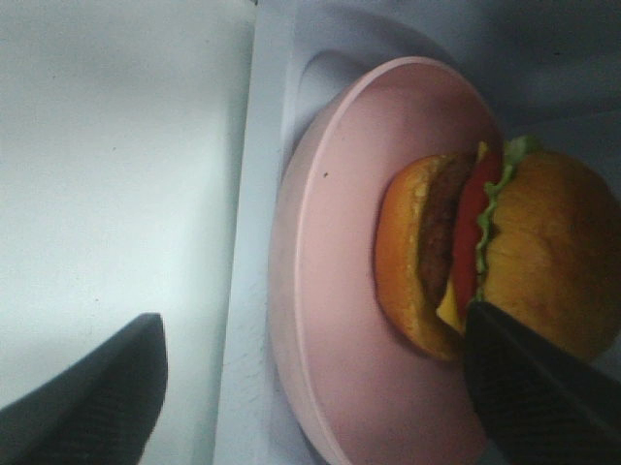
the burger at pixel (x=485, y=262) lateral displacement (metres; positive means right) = 0.08
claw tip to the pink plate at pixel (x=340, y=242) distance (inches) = 5
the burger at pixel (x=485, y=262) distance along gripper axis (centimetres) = 8
